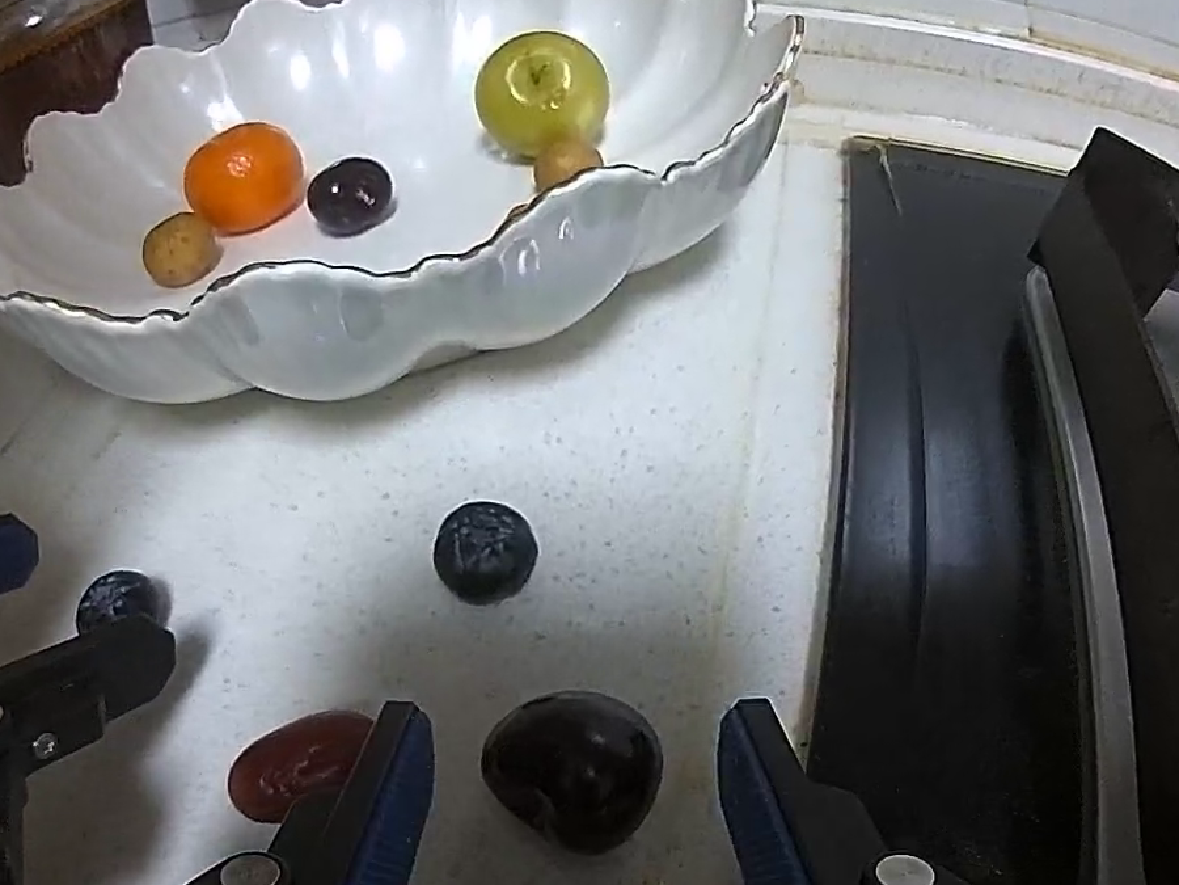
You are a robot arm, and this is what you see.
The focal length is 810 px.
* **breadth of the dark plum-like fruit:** 2.9 cm
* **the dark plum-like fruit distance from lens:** 12.1 cm
